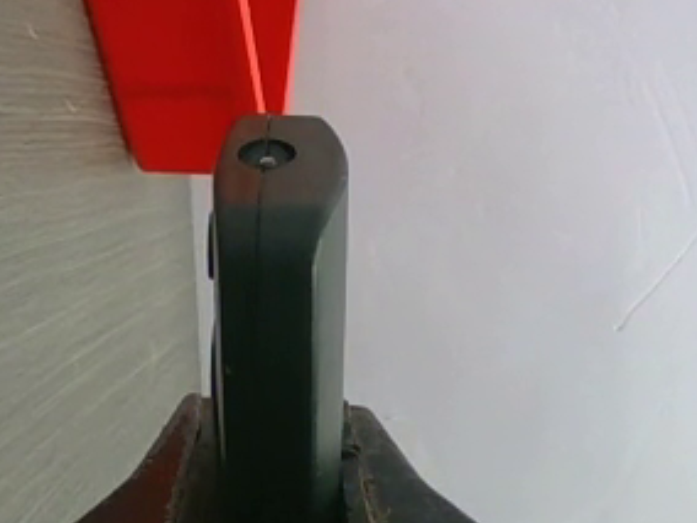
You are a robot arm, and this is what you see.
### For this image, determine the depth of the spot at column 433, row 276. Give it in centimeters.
73 centimeters from the camera.

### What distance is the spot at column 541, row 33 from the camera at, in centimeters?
70 centimeters or so.

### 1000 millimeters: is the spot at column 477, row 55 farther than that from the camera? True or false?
False.

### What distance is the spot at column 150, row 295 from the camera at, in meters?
Depth: 0.55 meters.

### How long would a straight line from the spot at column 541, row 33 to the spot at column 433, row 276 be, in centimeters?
Around 19 centimeters, point to point.

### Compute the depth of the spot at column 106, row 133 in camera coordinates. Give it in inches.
The spot at column 106, row 133 sits about 19 inches away.

